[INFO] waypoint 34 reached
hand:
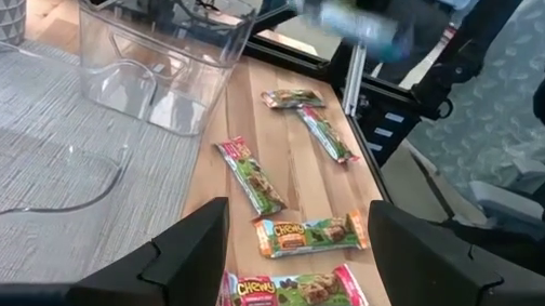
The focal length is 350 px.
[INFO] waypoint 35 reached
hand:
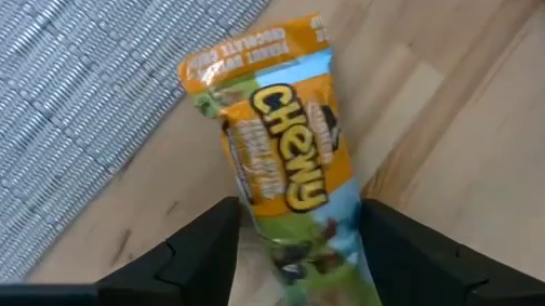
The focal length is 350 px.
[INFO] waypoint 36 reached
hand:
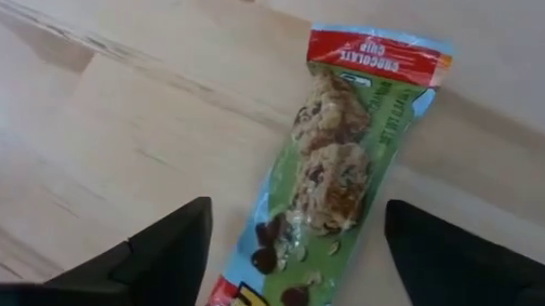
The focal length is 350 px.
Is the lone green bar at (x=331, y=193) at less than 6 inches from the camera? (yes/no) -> yes
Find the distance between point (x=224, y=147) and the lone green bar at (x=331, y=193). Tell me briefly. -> About 1.9 inches.
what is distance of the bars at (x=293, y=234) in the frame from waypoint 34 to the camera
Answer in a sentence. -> It's 13.8 inches away.
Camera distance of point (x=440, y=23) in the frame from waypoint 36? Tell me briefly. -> Approximately 4.8 inches.
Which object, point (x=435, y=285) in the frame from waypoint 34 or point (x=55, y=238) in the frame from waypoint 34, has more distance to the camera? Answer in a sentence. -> It's point (x=55, y=238) in the frame from waypoint 34.
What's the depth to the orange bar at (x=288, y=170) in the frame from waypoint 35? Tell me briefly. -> Approximately 3.5 inches.
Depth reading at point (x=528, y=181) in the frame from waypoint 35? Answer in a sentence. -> Its depth is about 4.5 inches.
